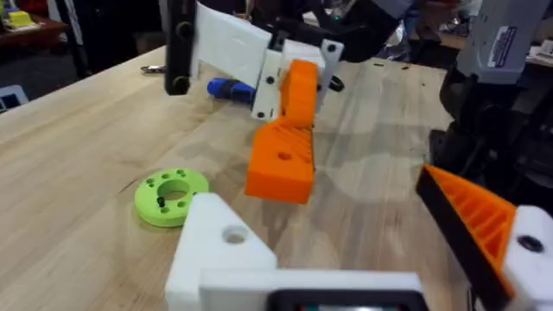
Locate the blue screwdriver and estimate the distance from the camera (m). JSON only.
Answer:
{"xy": [229, 89], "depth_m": 0.610}

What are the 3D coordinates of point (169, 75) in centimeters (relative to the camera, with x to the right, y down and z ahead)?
(-12.5, -9.9, 37.7)

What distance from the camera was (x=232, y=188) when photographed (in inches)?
16.52

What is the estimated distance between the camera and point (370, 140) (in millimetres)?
545

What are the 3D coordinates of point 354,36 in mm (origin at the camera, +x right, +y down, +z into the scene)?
(99, -150, 388)

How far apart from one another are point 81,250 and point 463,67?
0.50 metres

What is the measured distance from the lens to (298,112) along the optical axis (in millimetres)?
220

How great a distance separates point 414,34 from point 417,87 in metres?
1.17

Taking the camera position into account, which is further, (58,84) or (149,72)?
(58,84)

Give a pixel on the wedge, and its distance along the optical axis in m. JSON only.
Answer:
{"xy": [281, 160], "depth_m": 0.188}

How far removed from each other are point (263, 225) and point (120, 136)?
0.949ft

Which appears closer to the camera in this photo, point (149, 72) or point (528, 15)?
point (528, 15)

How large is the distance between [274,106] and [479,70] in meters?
0.26

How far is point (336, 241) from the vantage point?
360mm

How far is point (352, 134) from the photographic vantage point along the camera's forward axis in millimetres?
557

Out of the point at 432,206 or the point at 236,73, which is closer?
the point at 432,206

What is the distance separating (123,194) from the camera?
15.64 inches

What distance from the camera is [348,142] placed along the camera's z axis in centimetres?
53.4

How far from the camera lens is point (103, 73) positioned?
0.70m
